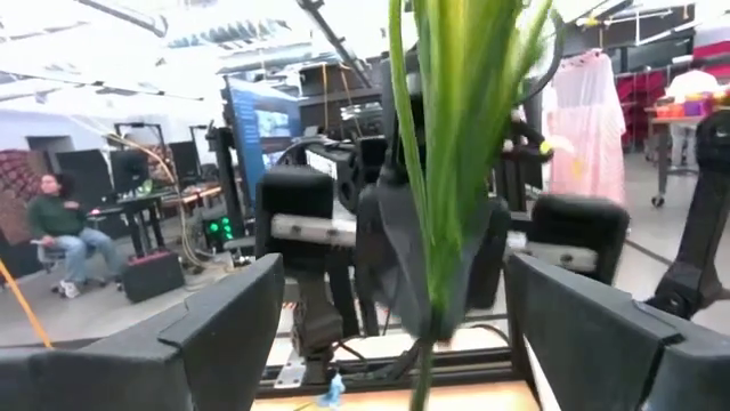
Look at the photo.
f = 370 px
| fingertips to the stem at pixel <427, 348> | 0.03 metres |
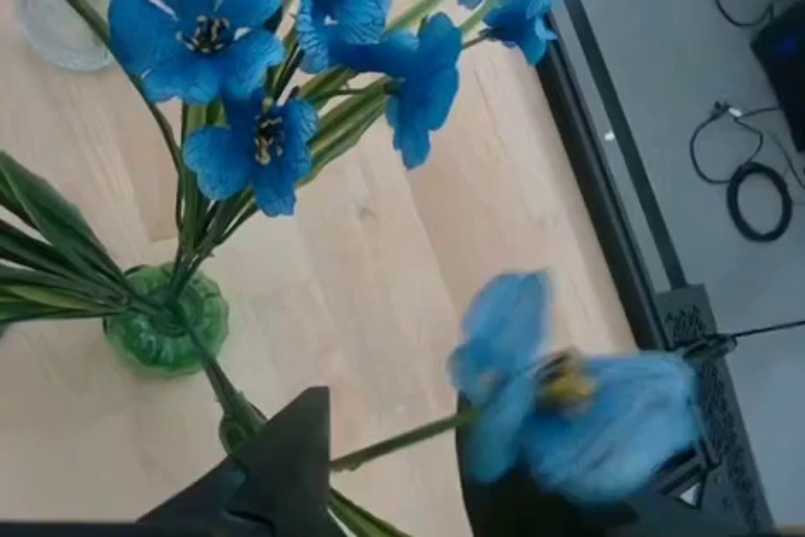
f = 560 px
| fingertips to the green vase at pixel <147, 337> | 0.20 metres |
